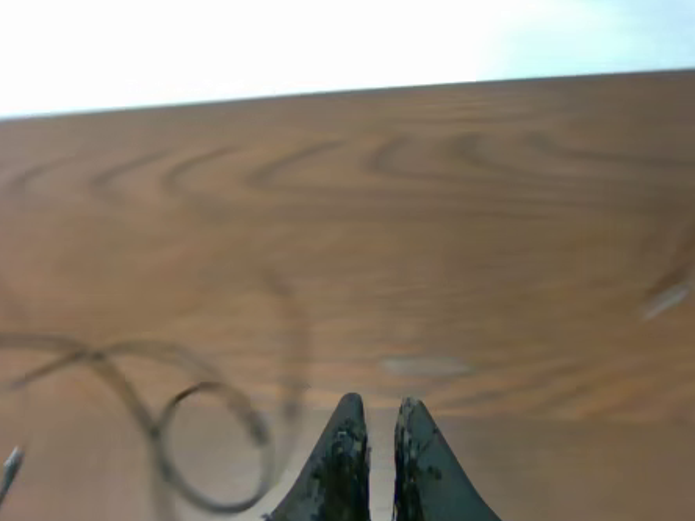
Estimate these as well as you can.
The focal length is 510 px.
### What is the true 3D distance from the spot at (238, 39) to the spot at (244, 409)?
36.6 cm

### Which is the more distant of the spot at (266, 165) and the spot at (565, 416)?
The spot at (266, 165)

### distance camera the spot at (244, 409)
50.4 cm

### what depth is the spot at (421, 376) at
47.6 cm

### How far away from the viewer does the spot at (655, 276) sit?
45.5 cm

